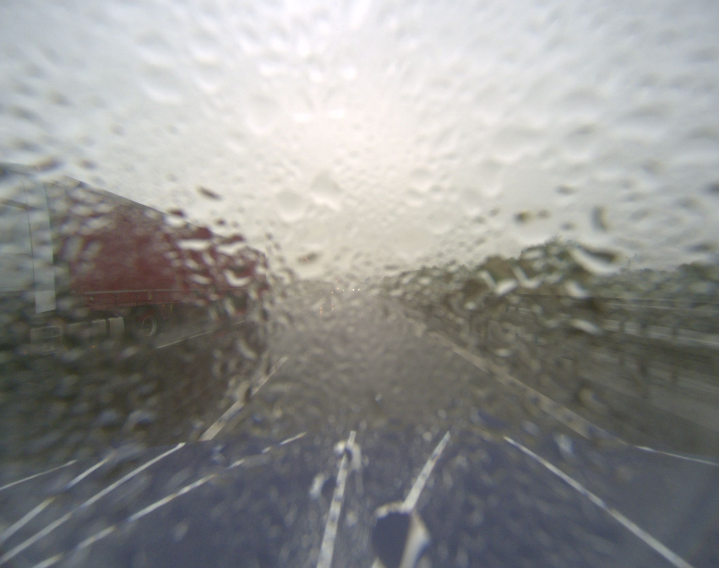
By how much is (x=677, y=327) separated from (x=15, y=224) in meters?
10.5

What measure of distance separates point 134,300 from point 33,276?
239 cm

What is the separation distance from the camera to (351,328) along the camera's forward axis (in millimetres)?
10203

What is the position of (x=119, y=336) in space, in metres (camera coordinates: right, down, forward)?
(-6.06, 1.32, 7.07)

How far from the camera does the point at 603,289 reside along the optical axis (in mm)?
45220

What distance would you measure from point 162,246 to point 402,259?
882 cm

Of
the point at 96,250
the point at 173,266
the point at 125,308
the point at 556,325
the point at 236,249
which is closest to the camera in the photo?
the point at 96,250

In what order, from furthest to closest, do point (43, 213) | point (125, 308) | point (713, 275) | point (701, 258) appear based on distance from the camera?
point (701, 258) → point (713, 275) → point (125, 308) → point (43, 213)

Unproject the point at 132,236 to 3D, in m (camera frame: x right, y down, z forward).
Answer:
(-6.16, -1.27, 7.64)

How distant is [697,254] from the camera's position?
25601mm

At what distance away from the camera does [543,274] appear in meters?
59.3

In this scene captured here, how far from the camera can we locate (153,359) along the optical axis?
6805 millimetres

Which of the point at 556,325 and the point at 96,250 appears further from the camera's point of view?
the point at 556,325

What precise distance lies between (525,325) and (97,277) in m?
10.1

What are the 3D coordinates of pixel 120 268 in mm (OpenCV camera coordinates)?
(-6101, -395, 7175)

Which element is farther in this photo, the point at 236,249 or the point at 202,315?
the point at 236,249

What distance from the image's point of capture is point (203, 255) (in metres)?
11.3

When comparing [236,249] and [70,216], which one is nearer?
[70,216]

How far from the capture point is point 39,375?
5.45 m

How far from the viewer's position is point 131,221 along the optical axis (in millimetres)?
7649

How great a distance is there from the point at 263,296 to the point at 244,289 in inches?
148

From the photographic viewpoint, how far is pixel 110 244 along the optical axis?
22.7 ft

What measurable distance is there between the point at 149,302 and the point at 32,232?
3.29 m
